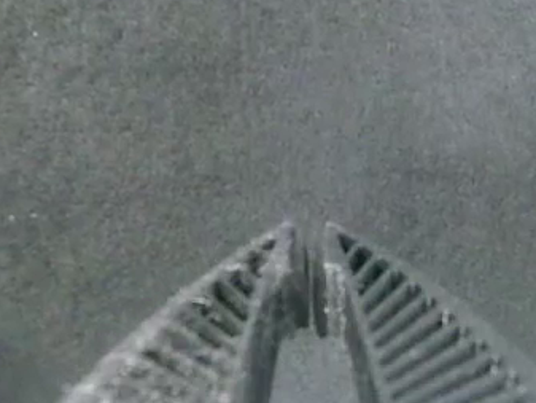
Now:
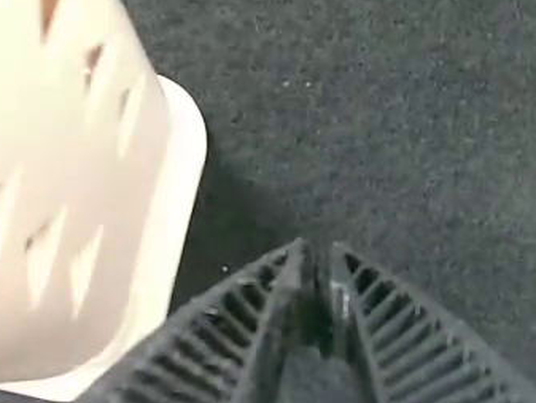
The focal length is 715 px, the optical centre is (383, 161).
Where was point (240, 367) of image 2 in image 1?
on the gripper
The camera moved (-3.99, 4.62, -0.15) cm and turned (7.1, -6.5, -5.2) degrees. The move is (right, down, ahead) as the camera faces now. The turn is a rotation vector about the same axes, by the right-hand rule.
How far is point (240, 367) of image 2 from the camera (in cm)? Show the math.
Same point in image 1: it moves with the camera, so can't triangulate
Depth by eye ≈ 10.0 cm
